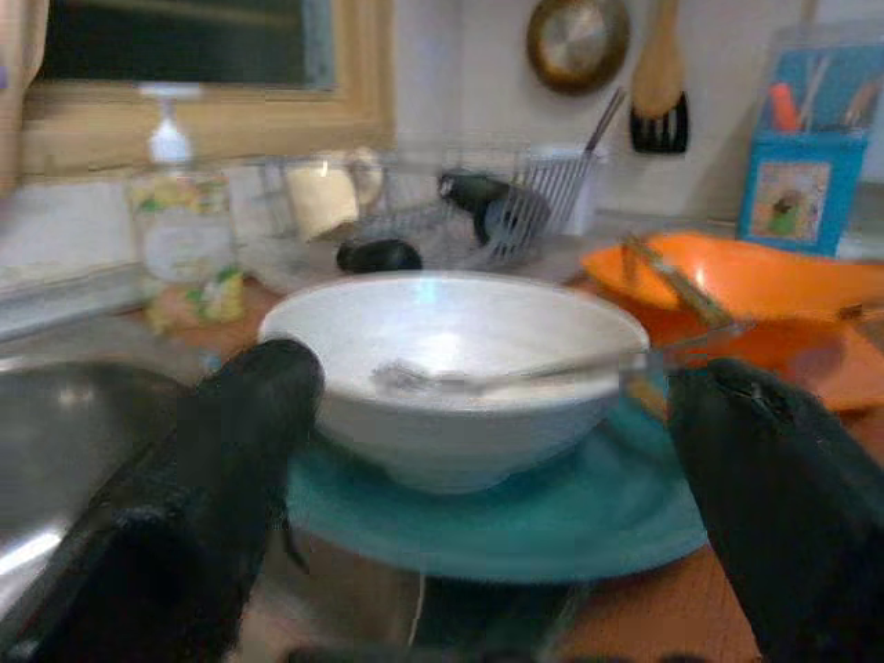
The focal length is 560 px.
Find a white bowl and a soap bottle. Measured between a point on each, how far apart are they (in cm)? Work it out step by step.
White bowl: at (471, 323), depth ~ 31.6 cm
Soap bottle: at (180, 200), depth ~ 42.4 cm
Offset across the image ~ 23.7 cm
Depth offset = 42.4 - 31.6 = 10.8 cm
Distance = sqrt(offset across the image**2 + depth offset**2) = sqrt(23.7**2 + 10.8**2) = 26.0 cm
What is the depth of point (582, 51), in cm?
74.8
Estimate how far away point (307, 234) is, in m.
0.580
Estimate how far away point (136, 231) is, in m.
0.424
